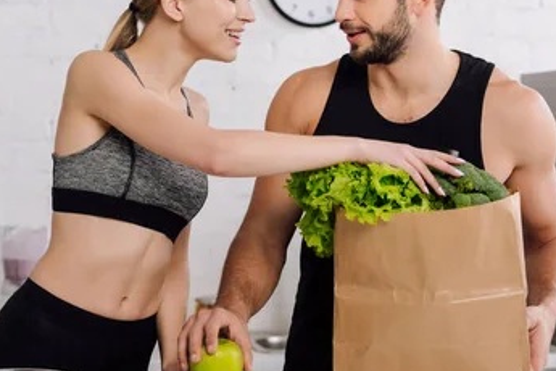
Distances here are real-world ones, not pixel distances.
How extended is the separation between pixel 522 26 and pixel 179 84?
1870mm

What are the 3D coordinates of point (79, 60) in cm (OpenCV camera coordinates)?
(-35, -22, 233)

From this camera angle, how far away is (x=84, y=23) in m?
3.75

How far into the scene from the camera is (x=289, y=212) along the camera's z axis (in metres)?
2.52

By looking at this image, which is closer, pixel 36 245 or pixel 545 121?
pixel 545 121

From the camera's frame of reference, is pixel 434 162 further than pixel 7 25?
No

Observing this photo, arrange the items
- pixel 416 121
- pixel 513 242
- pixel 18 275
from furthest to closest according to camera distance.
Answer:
pixel 18 275 → pixel 416 121 → pixel 513 242

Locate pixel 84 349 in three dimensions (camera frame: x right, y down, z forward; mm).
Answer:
(-342, 290, 2336)

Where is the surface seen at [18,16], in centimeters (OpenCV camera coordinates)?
(-74, -48, 371)

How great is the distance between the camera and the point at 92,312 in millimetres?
2353

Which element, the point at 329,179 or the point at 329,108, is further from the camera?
the point at 329,108

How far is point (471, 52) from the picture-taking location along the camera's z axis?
4.04 meters

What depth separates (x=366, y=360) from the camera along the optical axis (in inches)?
81.9

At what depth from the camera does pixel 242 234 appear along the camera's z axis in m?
2.50

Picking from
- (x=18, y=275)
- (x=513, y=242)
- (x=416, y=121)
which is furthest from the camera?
(x=18, y=275)

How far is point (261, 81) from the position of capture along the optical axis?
388 cm

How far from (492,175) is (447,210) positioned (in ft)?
0.99

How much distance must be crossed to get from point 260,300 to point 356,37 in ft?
1.70

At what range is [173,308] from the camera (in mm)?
2537

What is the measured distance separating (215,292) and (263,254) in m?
1.40

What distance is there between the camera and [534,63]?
408cm

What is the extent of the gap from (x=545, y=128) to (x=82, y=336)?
0.92m

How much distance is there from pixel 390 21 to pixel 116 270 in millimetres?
686
